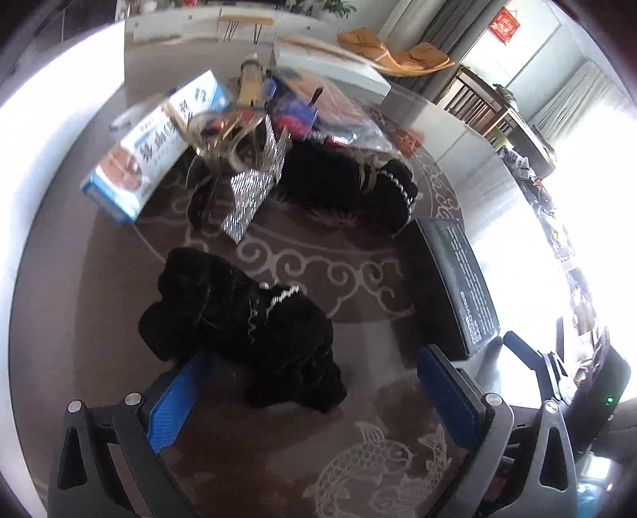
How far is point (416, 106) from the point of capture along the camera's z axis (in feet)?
1.29

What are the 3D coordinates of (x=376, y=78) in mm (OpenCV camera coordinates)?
(116, -361, 328)

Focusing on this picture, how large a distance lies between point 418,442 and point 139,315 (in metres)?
0.19

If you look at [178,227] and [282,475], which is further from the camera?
[178,227]

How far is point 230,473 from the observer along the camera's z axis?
0.09 metres

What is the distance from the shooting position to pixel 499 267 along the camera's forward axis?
0.25 meters

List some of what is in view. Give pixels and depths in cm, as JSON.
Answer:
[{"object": "rhinestone bow", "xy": [251, 191], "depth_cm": 13.3}, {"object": "black velvet scrunchie", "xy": [243, 323], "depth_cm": 9.8}, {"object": "blue-and-white box", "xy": [155, 148], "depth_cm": 11.3}]

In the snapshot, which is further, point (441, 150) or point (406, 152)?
point (441, 150)

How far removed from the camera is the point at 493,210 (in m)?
0.31

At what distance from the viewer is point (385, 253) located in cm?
18.1

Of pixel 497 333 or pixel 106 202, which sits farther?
pixel 497 333

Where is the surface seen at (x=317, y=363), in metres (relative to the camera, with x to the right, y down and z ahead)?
(0.002, 0.039, 0.107)

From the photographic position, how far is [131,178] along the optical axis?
10.2 centimetres

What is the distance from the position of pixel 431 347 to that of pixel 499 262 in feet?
0.81

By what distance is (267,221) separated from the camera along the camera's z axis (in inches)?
6.18

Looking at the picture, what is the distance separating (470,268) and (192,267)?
7.26 inches

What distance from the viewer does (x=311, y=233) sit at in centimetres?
16.5

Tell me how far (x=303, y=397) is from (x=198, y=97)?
20.9 centimetres
